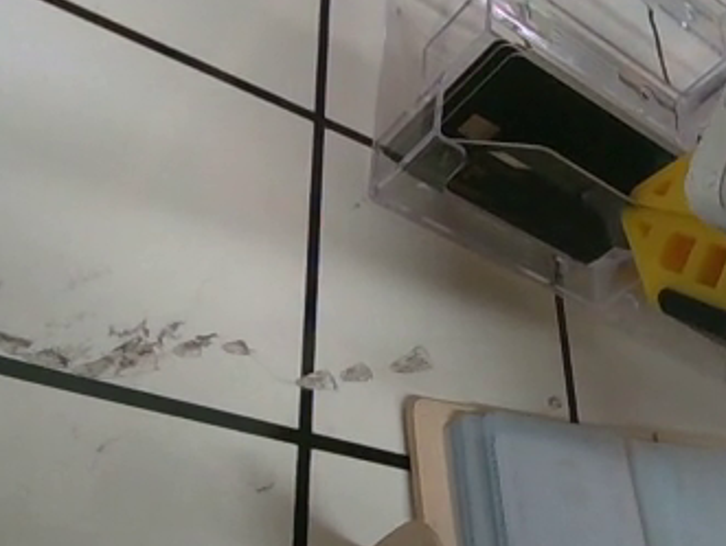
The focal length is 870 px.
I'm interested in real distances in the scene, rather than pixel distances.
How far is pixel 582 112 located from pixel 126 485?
0.166m

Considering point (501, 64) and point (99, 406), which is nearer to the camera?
point (99, 406)

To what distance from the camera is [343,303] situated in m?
0.240

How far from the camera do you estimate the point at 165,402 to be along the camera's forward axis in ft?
0.644

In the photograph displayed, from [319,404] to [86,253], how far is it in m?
0.068

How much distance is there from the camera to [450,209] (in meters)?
0.270

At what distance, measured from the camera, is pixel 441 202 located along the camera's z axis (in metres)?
0.268

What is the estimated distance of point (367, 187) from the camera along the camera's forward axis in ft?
0.866

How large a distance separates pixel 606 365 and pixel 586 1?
0.194 meters

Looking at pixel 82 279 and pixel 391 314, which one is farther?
pixel 391 314

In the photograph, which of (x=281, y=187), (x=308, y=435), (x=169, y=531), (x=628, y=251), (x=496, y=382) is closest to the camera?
(x=169, y=531)

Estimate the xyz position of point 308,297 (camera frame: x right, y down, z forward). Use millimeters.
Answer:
(-15, 6, 233)

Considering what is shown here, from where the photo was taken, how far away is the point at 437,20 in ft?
1.059

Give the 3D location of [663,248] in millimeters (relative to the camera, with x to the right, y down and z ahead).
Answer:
(76, -6, 221)

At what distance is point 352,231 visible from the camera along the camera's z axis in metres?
0.252

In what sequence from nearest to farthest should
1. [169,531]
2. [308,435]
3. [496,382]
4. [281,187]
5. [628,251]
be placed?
[169,531], [308,435], [281,187], [496,382], [628,251]

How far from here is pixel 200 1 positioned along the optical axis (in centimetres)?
25.3

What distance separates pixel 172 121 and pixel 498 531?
0.452ft

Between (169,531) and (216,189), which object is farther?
(216,189)

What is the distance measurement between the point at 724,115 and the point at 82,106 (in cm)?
15.0

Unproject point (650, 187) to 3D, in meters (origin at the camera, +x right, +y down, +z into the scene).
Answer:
(0.077, -0.023, 0.232)

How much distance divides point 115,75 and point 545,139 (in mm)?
128

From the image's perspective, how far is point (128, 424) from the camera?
0.189 meters
